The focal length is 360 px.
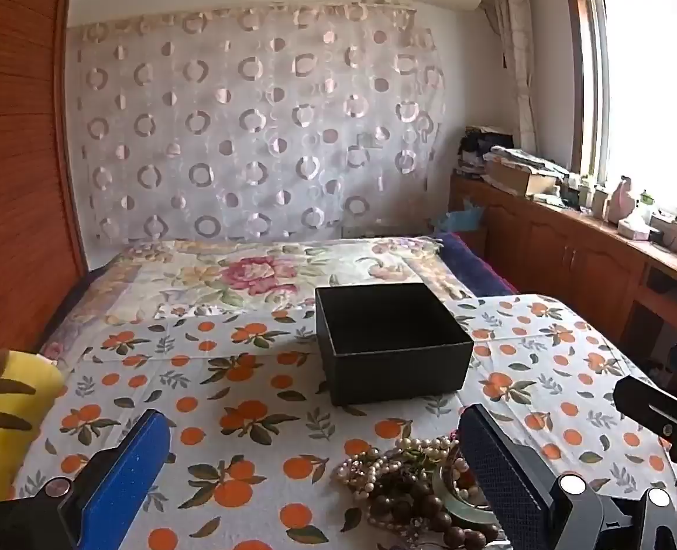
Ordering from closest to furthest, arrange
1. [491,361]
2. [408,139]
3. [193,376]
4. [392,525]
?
[392,525] < [193,376] < [491,361] < [408,139]

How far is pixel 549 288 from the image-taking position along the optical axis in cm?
152.5

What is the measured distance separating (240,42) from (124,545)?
223.3 cm

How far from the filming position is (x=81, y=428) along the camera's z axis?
244 millimetres

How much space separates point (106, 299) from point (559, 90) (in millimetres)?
2457

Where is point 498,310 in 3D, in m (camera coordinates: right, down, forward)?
(0.226, 0.046, 0.473)

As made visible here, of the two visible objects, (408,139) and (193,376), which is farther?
(408,139)

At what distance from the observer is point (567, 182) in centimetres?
165.3

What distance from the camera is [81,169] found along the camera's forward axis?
173.7 centimetres

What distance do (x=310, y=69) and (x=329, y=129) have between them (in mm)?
390

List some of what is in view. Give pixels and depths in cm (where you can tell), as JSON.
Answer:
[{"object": "floral bedspread", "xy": [269, 274], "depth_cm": 121.9}, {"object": "open black box", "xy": [394, 344]}]

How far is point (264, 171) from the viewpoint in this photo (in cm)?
205.9

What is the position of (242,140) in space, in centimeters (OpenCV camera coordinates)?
(-54.6, -79.8, 195.5)

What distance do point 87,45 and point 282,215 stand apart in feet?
5.66

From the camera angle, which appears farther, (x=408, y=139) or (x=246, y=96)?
(x=408, y=139)

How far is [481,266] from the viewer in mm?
1320

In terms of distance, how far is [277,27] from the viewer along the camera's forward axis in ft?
5.68

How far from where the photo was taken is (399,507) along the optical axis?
19.5 centimetres
